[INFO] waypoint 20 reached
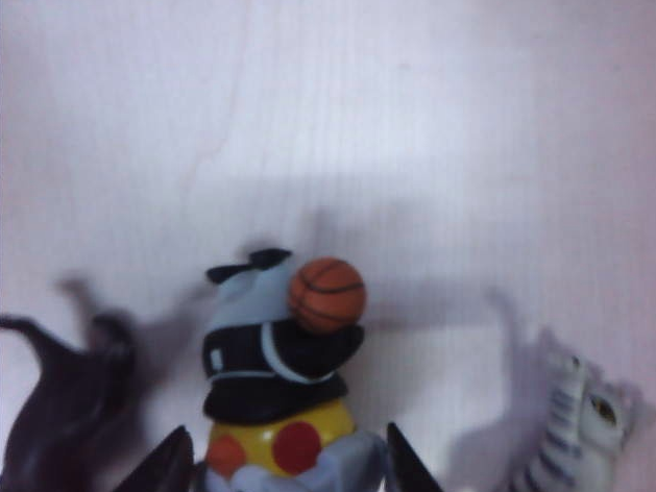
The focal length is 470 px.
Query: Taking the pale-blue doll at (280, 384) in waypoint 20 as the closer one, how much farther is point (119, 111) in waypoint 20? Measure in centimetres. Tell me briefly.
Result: Estimated 2.9 centimeters.
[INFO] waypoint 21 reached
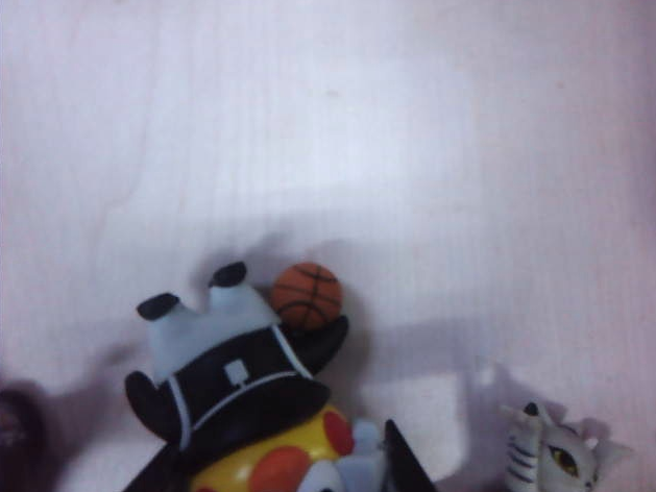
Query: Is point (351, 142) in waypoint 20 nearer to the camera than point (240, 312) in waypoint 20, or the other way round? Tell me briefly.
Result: Point (240, 312) in waypoint 20, I think.
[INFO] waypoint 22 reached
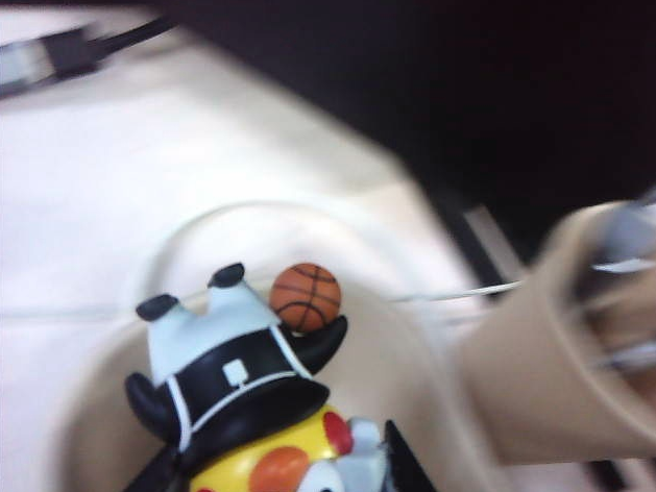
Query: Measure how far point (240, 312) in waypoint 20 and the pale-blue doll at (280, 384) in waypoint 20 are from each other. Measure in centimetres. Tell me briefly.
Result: ~1.7 centimeters
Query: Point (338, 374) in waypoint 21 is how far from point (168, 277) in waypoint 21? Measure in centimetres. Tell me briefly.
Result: Close to 4.5 centimeters.
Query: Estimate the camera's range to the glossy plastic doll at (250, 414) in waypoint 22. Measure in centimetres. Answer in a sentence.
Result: I'd say 8.1 centimeters.
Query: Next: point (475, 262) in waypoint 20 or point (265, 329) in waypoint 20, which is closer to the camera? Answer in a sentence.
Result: I'd say point (265, 329) in waypoint 20.
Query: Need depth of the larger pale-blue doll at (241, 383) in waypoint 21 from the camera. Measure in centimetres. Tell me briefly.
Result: Approximately 8.3 centimeters.
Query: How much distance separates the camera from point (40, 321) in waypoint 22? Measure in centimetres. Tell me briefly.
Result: 17.4 centimeters, roughly.
